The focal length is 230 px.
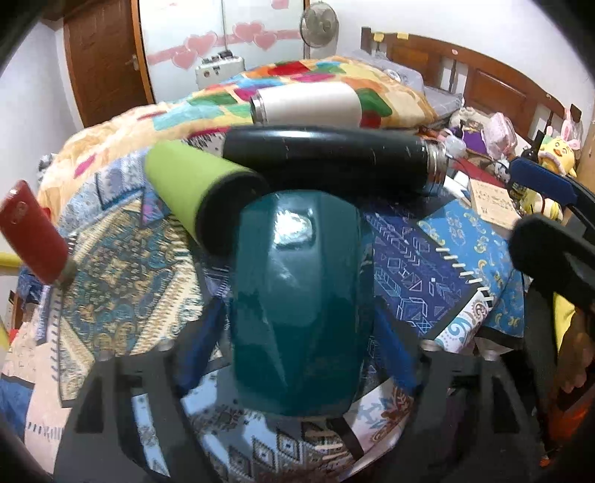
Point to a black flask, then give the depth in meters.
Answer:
(334, 156), 0.177 meters

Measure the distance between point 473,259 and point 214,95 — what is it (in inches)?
29.72

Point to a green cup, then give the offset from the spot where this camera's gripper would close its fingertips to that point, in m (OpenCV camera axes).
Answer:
[193,185], offset (-0.068, -0.070, 0.004)

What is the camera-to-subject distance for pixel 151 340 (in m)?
0.12

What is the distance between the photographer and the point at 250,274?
7.8cm

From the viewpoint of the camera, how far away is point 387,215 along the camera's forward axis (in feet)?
0.64

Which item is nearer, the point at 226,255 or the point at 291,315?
the point at 291,315

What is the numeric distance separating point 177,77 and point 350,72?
1.49m

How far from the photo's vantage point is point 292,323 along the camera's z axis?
67 millimetres

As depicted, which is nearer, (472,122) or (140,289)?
(140,289)

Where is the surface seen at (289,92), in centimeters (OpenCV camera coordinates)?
(-1.0, -17.7, 23.4)

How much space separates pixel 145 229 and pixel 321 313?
0.708 feet

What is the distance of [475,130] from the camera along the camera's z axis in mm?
649

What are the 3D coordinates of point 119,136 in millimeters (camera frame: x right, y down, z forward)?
(-432, -250, 384)

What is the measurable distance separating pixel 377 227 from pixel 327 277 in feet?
0.42

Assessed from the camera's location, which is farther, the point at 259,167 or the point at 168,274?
the point at 259,167

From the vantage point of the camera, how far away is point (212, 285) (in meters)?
0.15

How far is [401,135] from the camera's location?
175 mm

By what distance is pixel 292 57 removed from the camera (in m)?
1.64
